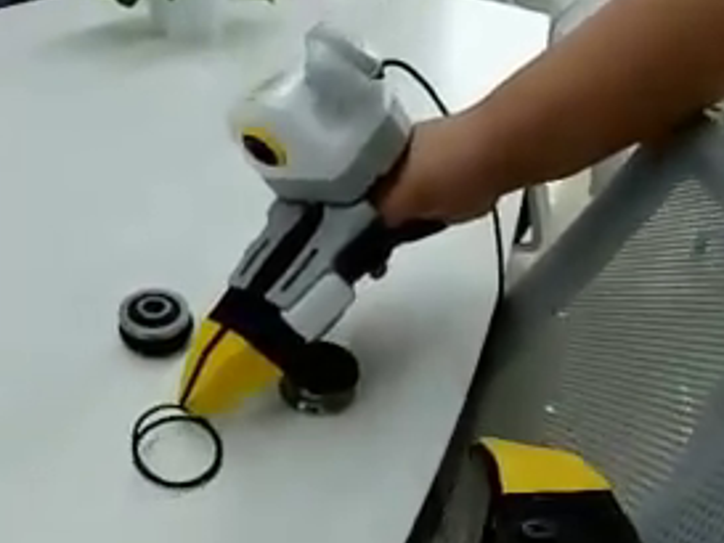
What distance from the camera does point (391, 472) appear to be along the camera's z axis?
276 mm

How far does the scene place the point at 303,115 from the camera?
24.9 centimetres

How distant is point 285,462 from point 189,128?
0.41 meters

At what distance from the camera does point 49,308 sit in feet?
1.04

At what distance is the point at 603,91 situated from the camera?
0.899 feet

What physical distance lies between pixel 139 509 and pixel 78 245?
8.76 inches

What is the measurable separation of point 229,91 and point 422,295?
425 mm

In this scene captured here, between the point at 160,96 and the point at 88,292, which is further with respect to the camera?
the point at 160,96

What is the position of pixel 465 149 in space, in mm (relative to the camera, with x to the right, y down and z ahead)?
(56, -62, 288)

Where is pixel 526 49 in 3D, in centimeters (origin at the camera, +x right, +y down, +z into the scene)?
(37.7, -46.3, 112.4)

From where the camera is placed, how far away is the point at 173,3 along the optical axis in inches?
32.57

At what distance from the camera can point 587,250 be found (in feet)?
1.18

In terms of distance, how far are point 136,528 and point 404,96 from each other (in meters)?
0.65

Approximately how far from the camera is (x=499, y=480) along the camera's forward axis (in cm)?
10.3

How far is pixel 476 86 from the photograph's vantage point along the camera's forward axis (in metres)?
0.82

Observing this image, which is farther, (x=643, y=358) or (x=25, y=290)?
(x=25, y=290)

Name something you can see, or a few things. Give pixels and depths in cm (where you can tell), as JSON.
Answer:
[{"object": "rings", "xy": [176, 446]}, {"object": "wheel", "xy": [160, 324], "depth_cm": 30.2}]

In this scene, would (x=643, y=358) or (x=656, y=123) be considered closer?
(x=643, y=358)
